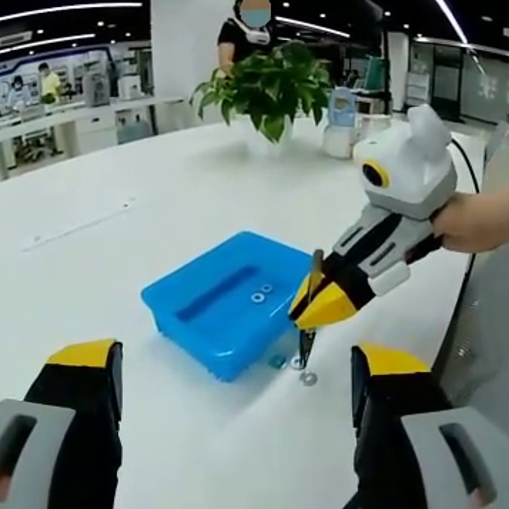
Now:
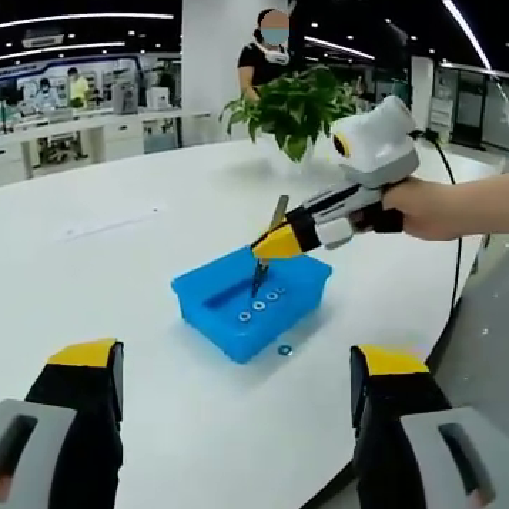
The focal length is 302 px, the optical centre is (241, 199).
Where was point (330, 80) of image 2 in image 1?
[305, 56]
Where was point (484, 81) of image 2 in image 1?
[460, 55]
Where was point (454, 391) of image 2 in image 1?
[459, 389]
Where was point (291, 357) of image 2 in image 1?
[285, 368]
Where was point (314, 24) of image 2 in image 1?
[286, 4]
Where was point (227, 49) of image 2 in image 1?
[197, 33]
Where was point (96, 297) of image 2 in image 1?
[65, 310]
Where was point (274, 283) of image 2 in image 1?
[258, 281]
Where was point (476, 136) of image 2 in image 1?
[454, 109]
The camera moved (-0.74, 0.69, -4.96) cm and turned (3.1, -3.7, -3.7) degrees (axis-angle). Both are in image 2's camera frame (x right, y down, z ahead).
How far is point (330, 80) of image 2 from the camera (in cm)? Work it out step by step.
Match in image 1: (305, 56)
Lens distortion: too large to triangulate
Estimated depth ≈ 79.1 cm
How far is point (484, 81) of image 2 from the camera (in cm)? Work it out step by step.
Match in image 1: (460, 55)
Lens distortion: too large to triangulate
Estimated depth ≈ 383.1 cm
